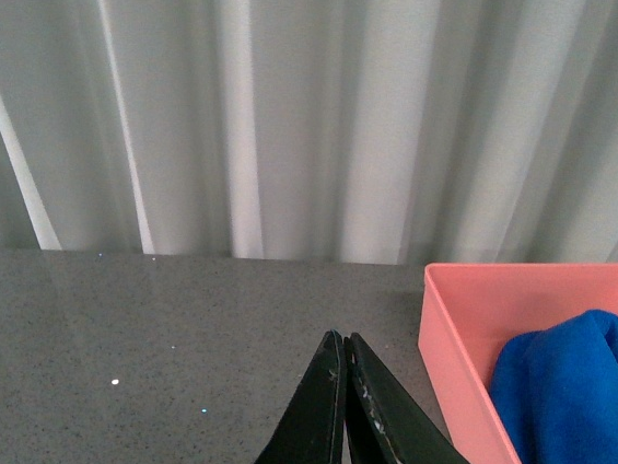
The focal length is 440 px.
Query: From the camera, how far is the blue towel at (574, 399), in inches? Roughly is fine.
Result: 14
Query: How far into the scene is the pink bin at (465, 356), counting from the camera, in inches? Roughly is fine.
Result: 14
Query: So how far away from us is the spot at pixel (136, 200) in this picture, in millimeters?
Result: 612
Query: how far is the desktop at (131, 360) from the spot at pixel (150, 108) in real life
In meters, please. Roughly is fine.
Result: 0.31
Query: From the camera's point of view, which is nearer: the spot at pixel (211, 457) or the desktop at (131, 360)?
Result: spot at pixel (211, 457)
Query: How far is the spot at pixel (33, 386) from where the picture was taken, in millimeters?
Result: 434
